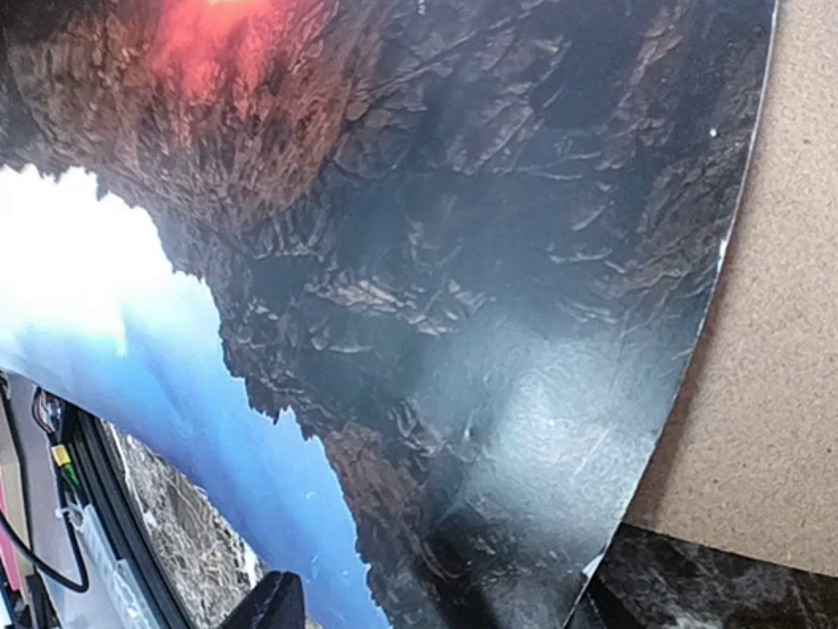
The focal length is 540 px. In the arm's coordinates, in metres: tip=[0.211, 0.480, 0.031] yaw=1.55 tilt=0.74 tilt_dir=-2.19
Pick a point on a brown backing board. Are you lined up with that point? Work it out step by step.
Brown backing board: at (802, 457)
Going straight down, the gripper lands at: (465, 573)
Error right in the image ≈ 0.059 m
Error up in the image ≈ 0.033 m
Image right, in the arm's axes = (cos(yaw), sin(yaw)) = (cos(1.55), sin(1.55)) = (0.021, 1.000)
Image up, in the arm's axes = (-sin(yaw), cos(yaw)) = (-1.000, 0.021)
Move = error right × image right + error up × image up = 0.059 × (0.021, 1.000) + 0.033 × (-1.000, 0.021) = (-0.032, 0.060) m
Goal = tip + move = (0.211, 0.480) + (-0.032, 0.060) = (0.179, 0.540) m
Distance to move = √((-0.032)² + 0.060²) = 0.068 m
Lined up (within 0.02 m)? 0.068 ≥ 0.02, so no
